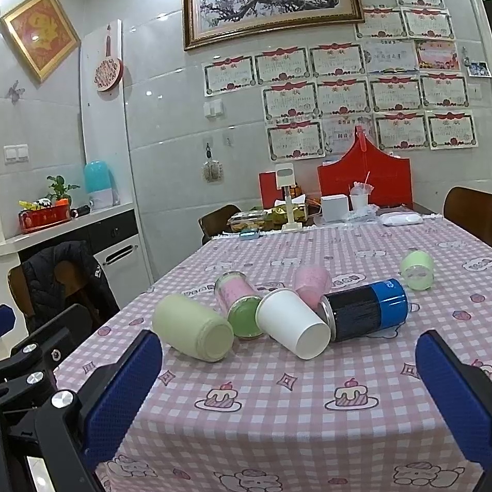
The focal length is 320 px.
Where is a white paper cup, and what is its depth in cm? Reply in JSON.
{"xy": [282, 316], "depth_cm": 40.2}
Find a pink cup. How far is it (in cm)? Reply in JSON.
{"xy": [313, 281], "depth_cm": 50.9}
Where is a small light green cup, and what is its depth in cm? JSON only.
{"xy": [416, 267], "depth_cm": 51.7}
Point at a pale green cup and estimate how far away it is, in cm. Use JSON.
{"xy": [184, 322], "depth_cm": 38.9}
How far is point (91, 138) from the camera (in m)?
1.635
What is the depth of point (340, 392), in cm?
31.5
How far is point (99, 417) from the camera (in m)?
0.066
